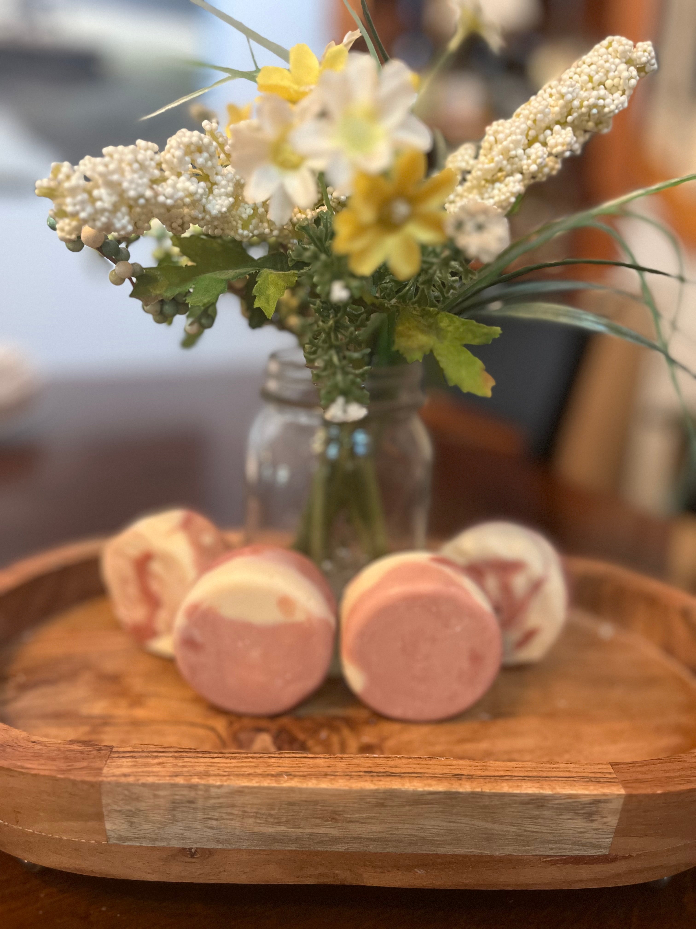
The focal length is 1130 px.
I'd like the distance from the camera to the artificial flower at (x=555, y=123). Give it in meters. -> About 0.424 meters.
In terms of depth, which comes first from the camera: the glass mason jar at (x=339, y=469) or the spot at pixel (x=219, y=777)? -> Closer: the spot at pixel (x=219, y=777)
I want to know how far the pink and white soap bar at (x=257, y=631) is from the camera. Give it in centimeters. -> Looks like 47.0 centimeters.
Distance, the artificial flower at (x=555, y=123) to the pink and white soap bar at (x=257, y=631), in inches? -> It comes to 9.2 inches.
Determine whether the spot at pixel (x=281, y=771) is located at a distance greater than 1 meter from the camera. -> No.
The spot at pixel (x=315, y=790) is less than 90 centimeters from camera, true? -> Yes.
